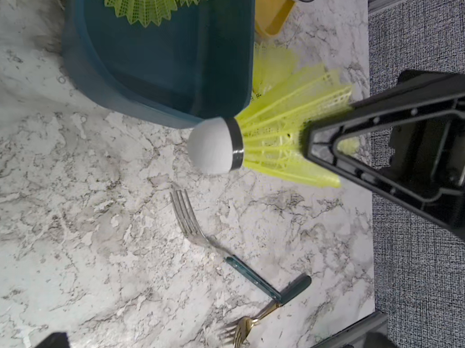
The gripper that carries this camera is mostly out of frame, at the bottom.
The gripper needs to line up with the fork at <235, 334>; what side-to-side move does that take?

Right: 0.030 meters

What advance is still needed to bring the fingertips level with the fork at <235, 334>?

Approx. 0.170 meters

